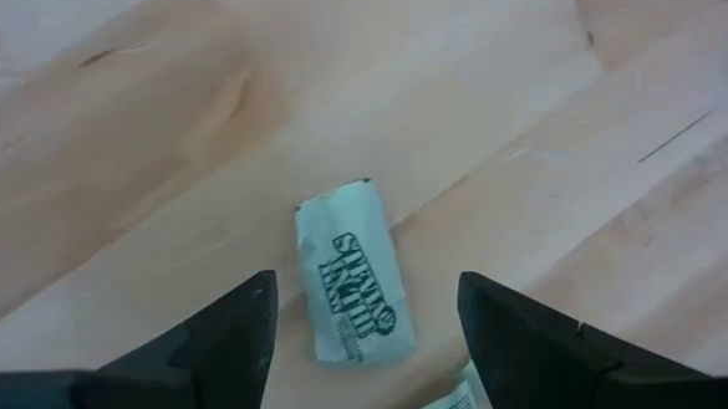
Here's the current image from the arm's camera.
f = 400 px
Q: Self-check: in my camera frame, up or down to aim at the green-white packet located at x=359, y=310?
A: Down.
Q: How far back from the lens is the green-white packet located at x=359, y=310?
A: Approx. 0.119 m.
